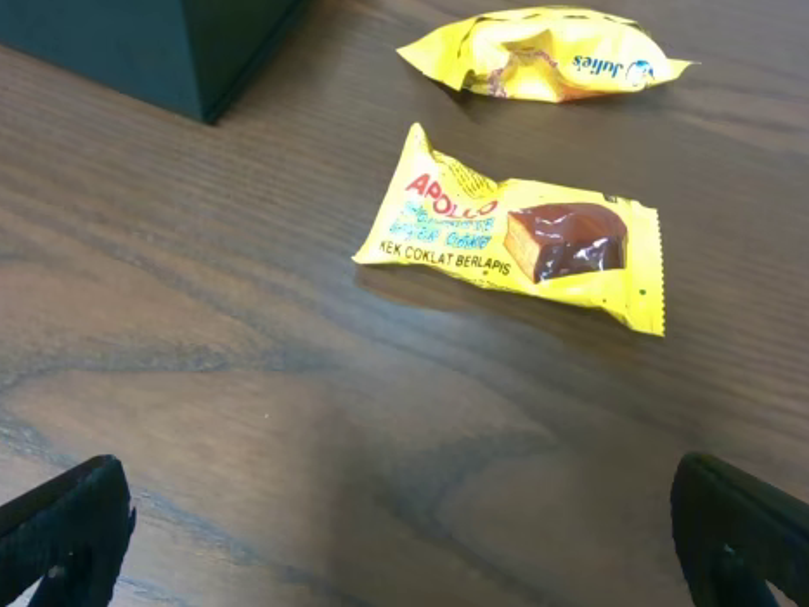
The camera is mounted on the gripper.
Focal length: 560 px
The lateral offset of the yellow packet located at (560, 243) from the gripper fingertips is 5.8 centimeters to the right.
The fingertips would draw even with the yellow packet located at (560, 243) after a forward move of 11.3 centimeters.
